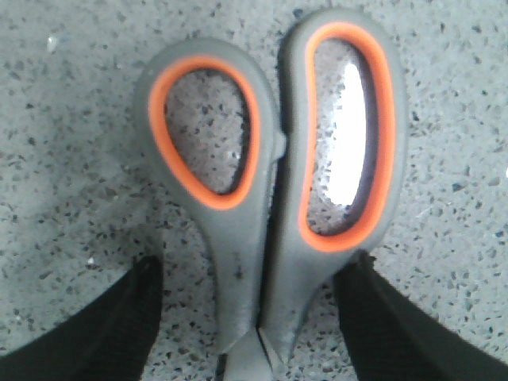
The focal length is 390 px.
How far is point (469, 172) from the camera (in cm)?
12.5
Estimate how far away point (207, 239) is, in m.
0.120
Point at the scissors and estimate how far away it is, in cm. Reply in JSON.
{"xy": [290, 261], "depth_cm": 11.8}
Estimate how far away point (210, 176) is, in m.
0.126
